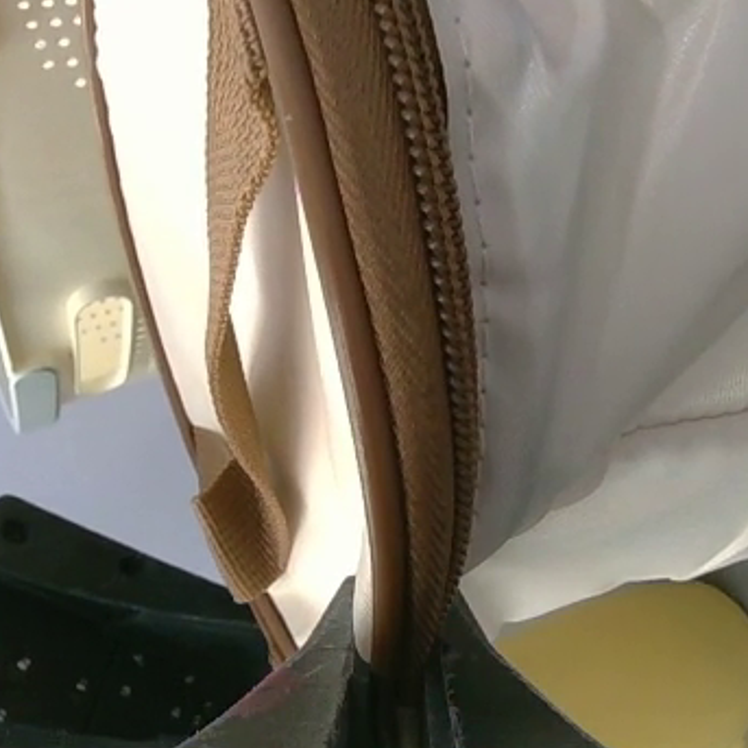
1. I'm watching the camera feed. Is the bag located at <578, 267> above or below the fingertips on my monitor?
Above.
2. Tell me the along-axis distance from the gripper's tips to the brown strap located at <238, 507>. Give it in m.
0.036
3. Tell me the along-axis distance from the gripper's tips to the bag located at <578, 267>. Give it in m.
0.012
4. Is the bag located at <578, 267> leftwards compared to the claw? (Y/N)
N.
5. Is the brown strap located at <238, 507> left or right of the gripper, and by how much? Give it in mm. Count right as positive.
-38
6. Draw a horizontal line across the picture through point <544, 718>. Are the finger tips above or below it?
Above.
